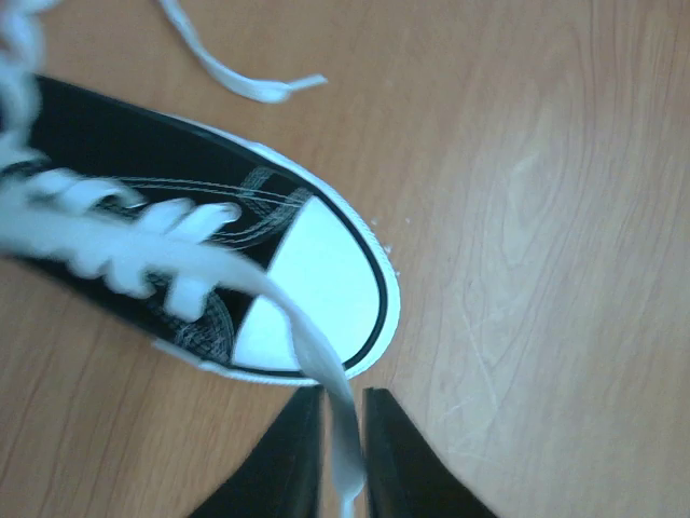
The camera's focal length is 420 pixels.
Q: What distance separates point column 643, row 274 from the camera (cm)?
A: 22.3 centimeters
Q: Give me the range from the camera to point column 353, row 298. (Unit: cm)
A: 15.8 centimeters
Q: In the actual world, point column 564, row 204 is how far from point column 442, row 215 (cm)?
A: 6.7 centimeters
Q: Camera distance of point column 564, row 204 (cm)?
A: 21.8 centimeters
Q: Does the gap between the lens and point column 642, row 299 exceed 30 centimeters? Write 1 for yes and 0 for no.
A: 0
